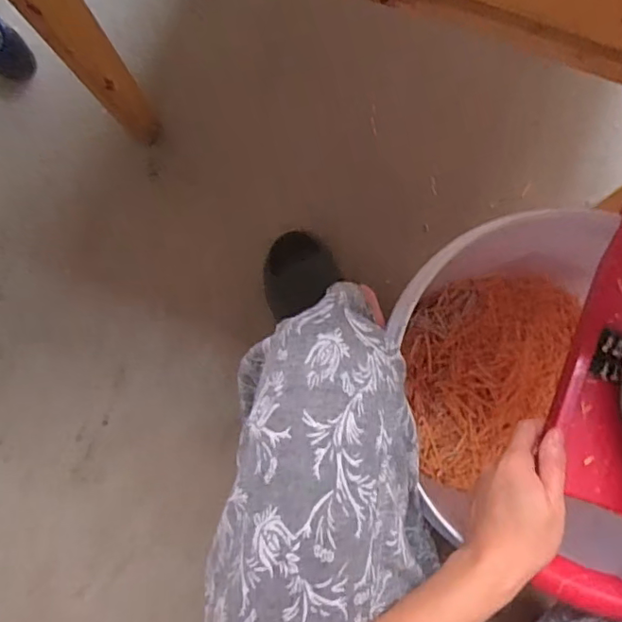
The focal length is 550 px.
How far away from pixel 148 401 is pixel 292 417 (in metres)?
0.48

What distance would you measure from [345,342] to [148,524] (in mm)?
539

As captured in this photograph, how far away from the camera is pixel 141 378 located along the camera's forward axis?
77.3 centimetres

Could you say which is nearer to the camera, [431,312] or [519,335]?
[519,335]

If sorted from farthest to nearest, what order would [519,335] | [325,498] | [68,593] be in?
[68,593], [519,335], [325,498]

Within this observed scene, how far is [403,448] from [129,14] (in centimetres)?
75.6

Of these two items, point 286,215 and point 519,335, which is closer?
point 519,335

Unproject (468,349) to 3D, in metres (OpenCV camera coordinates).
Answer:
(0.191, 0.046, 0.655)

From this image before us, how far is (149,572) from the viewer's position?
74.9cm

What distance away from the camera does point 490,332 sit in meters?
0.64

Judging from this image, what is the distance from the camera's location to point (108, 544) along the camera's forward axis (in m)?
0.75

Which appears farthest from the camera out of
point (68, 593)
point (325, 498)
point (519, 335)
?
point (68, 593)

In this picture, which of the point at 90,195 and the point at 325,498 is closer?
the point at 325,498

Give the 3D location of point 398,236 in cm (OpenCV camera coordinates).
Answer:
(12.7, -10.7, 78.6)

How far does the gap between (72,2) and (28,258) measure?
1.213 feet

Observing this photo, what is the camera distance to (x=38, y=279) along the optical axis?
78.7cm

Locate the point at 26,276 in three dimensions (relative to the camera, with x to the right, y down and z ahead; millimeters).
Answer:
(-389, -48, 787)

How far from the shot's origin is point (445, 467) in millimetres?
647

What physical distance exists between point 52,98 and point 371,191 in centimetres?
46.6

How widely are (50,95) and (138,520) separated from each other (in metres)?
0.60

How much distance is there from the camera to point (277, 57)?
79.8cm

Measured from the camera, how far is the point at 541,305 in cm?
62.9

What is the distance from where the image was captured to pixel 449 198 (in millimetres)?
788
